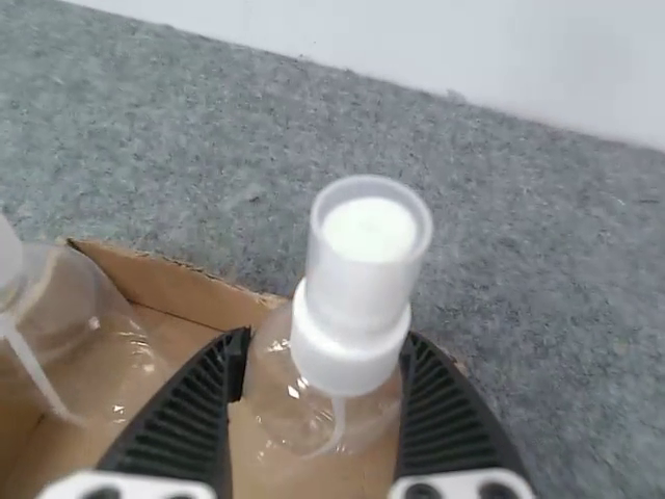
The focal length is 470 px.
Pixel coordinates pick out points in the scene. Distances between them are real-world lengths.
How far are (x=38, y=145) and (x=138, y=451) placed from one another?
319 millimetres

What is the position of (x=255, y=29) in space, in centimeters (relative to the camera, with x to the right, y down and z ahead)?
(-7.3, -18.4, 39.2)

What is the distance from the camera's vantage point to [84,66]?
373mm

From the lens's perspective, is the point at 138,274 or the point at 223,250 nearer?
the point at 138,274

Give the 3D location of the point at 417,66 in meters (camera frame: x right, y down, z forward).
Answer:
(0.061, -0.150, 0.383)

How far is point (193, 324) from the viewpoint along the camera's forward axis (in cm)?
25.6

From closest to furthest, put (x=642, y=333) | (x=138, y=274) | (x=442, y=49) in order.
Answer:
(x=138, y=274), (x=642, y=333), (x=442, y=49)

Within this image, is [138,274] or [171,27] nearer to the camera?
[138,274]

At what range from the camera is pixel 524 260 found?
0.32 meters

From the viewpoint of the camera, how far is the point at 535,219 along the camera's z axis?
0.34 meters

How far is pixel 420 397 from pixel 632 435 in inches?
9.32

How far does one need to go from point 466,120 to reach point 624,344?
20.0 cm

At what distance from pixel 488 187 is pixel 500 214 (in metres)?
0.02

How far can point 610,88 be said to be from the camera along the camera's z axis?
35.6 centimetres

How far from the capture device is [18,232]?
0.29m

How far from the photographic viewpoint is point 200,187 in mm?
330

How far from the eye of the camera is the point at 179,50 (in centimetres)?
39.1

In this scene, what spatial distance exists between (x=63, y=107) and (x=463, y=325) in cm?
32.6

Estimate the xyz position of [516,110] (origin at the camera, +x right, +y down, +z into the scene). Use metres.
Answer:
(0.146, -0.117, 0.395)

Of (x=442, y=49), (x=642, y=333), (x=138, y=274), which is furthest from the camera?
(x=442, y=49)

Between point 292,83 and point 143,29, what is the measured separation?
13.7cm

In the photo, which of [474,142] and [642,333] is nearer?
[642,333]

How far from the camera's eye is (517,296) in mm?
309
